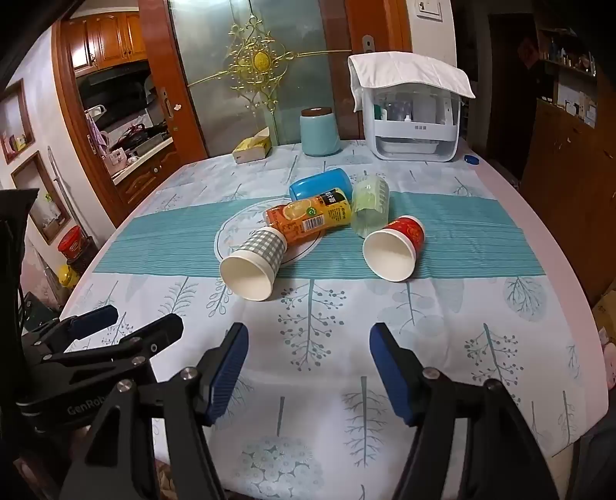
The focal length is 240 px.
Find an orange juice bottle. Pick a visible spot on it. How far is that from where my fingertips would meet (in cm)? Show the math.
Where the fingertips would meet: pixel (310, 329), depth ≈ 12.9 cm
Orange juice bottle: pixel (298, 219), depth ≈ 33.2 cm
Forward = object depth - fingertip depth = 33.2 - 12.9 = 20.3 cm
Right of the fingertips ≈ -1.6 cm
Down from the fingertips ≈ -10.1 cm
Straight-line distance = sqrt(forward^2 + right^2 + down^2) = sqrt(20.3^2 + (-1.6)^2 + (-10.1)^2) = 22.7 cm
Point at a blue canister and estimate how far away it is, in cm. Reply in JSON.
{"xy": [317, 122], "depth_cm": 54.3}
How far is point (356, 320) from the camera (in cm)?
26.4
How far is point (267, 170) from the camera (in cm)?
59.5
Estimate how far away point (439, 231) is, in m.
0.35
